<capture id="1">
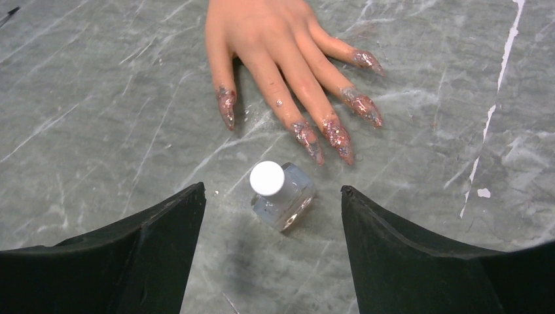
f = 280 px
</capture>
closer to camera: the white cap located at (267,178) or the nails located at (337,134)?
white cap
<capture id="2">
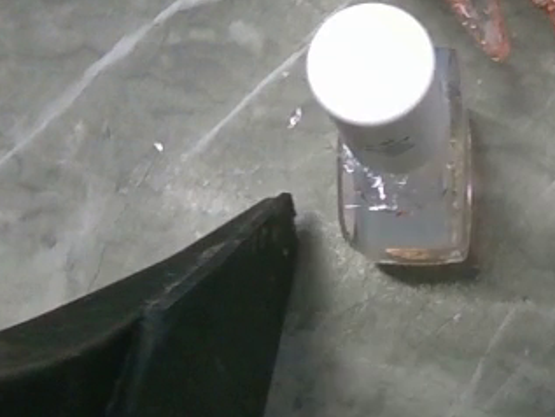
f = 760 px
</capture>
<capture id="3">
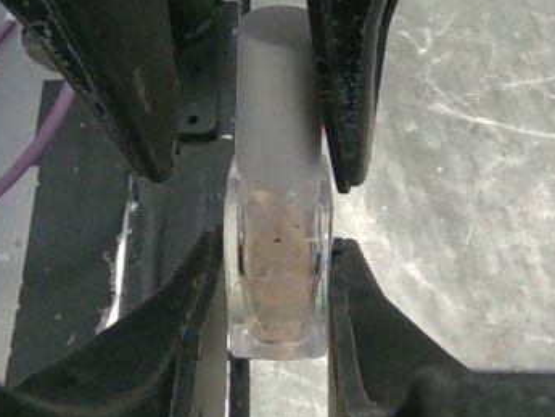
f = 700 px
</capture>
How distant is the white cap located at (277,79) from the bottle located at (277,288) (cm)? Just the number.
3.5
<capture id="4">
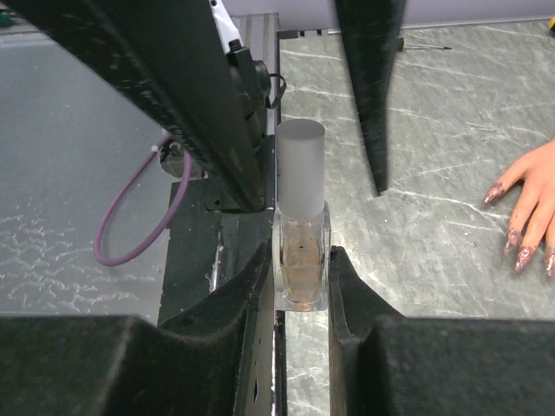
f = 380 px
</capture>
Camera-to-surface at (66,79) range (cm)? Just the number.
61.6
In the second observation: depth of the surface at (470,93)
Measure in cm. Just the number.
15.7
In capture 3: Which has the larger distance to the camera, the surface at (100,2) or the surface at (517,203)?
surface at (517,203)
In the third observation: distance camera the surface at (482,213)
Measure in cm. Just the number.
41.4
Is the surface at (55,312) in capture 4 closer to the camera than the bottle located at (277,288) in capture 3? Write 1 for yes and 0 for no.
0
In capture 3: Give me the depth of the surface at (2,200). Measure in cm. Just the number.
42.6
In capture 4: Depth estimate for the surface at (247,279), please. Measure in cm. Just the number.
10.4
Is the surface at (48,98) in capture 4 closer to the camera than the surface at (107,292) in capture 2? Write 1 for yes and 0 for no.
0
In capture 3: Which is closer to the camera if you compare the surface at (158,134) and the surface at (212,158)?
surface at (158,134)
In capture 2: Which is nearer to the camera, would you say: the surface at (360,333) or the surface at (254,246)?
surface at (254,246)
